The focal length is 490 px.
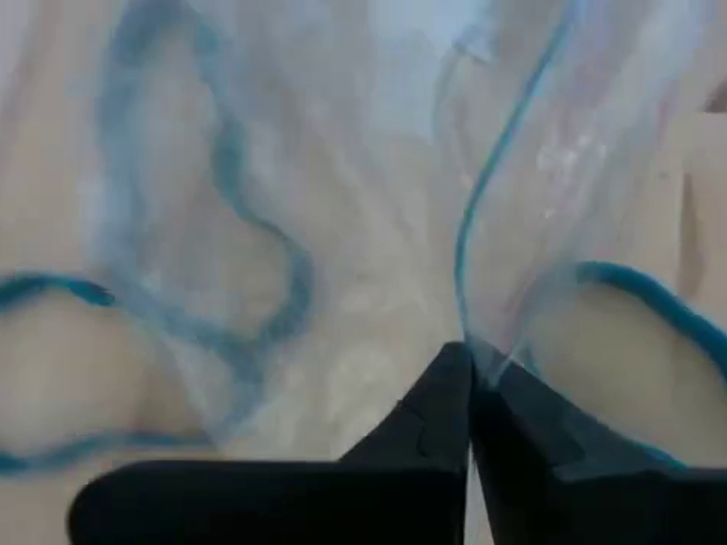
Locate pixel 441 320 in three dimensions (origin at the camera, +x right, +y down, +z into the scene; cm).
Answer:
(2.5, 1.5, 15.5)

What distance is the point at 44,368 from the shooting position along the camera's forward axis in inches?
7.50

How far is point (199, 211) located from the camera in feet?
0.617

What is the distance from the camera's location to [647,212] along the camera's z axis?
0.474 ft

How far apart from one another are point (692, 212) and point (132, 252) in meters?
0.194

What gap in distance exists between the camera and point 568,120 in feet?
0.517

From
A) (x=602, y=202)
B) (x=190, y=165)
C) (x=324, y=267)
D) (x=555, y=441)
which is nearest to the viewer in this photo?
(x=555, y=441)

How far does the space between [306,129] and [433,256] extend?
69 millimetres

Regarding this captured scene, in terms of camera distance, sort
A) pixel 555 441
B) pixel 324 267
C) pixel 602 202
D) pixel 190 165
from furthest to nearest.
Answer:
pixel 190 165
pixel 324 267
pixel 602 202
pixel 555 441

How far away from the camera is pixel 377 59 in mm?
182

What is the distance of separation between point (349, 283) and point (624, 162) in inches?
3.84

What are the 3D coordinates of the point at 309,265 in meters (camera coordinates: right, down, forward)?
(-0.018, -0.002, 0.171)

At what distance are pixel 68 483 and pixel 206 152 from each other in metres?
0.128

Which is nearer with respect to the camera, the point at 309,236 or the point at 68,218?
the point at 309,236

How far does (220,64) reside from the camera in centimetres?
20.1

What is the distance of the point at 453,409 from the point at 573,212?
0.105 metres

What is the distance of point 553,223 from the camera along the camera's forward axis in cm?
15.2

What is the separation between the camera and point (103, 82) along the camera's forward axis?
21.5cm

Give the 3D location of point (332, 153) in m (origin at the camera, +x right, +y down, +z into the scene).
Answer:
(-0.011, -0.043, 0.179)

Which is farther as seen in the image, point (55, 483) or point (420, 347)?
point (55, 483)

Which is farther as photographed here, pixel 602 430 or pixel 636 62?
pixel 636 62

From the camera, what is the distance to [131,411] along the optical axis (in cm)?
17.7

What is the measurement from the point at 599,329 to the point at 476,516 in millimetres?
66
